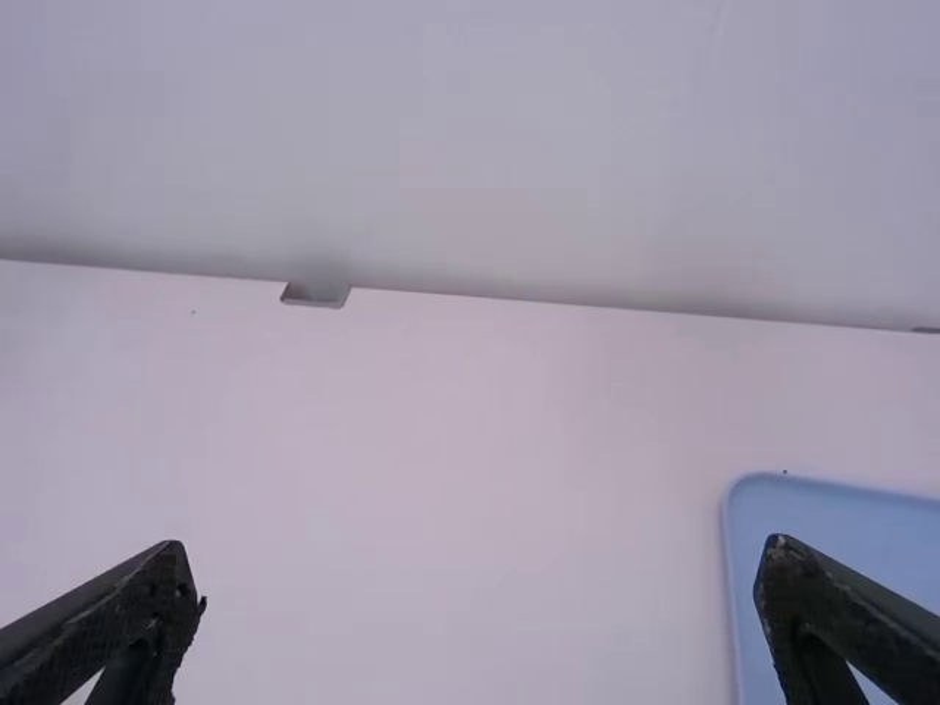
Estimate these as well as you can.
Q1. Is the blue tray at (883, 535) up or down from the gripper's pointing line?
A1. down

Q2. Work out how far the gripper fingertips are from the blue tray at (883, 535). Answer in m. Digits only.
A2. 0.408

